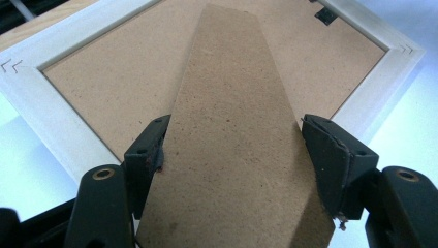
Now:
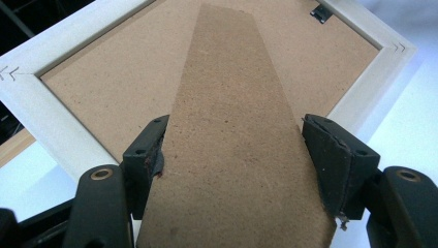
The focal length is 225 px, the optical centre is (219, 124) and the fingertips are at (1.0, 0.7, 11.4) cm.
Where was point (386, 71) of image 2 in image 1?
[394, 72]
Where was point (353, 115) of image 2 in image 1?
[361, 114]
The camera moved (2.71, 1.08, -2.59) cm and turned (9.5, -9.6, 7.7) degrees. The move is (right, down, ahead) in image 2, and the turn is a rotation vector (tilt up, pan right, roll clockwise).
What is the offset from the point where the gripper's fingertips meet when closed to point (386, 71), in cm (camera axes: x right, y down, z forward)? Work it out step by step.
In image 1: (394, 72)
Lens distortion: small
Without the rotation = (394, 72) rotated by (-9.5, 9.6, -7.7) degrees = (448, 77)
Parallax in x = 448 − 386 = 62 px
Pixels from centre = 448 − 219 = 229 px
Depth = (focal length × move right − pixels from centre × move ahead) / parallax = (225 × 2.71 − 229 × (-2.59)) / 62 = (609.75 − (-593.11)) / 62 = 1202.86 / 62 = 19.4 cm
Right of the camera ≈ 14.6 cm
Down from the camera ≈ -4.6 cm
Offset = (right, down, depth) − fingertips = (14.6, -4.6, 19.4) − (1.0, 0.7, 11.4) = (13.6, -5.3, 8.0) cm
Would the fingertips close on that exact spot? no
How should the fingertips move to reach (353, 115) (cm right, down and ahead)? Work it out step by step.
In image 1: (361, 114)
Lens distortion: small
Without the rotation = (361, 114) rotated by (-9.5, 9.6, -7.7) degrees = (420, 128)
Parallax in x = 420 − 353 = 67 px
Pixels from centre = 420 − 219 = 201 px
Depth = (focal length × move right − pixels from centre × move ahead) / parallax = (225 × 2.71 − 201 × (-2.59)) / 67 = (609.75 − (-520.59)) / 67 = 1130.34 / 67 = 16.9 cm
Right of the camera = (x − centre x) × depth / focal length = (353 − 219) × 16.9 / 225 = 10.1 cm
Down from the camera = (y − centre y) × depth / focal length = (115 − 124) × 16.9 / 225 = -0.7 cm
Offset = (right, down, depth) − fingertips = (10.1, -0.7, 16.9) − (1.0, 0.7, 11.4) = (9.1, -1.4, 5.5) cm
Would the fingertips close on that exact spot? no
